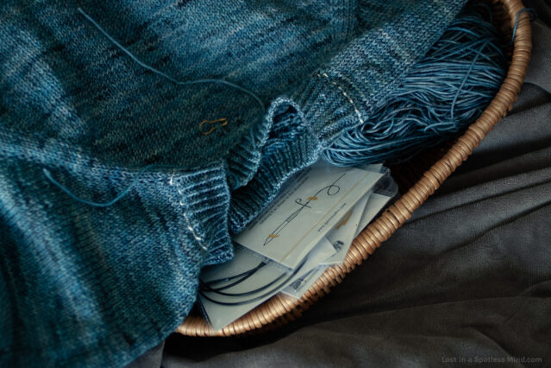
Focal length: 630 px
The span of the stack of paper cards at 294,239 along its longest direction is 0.174 m.
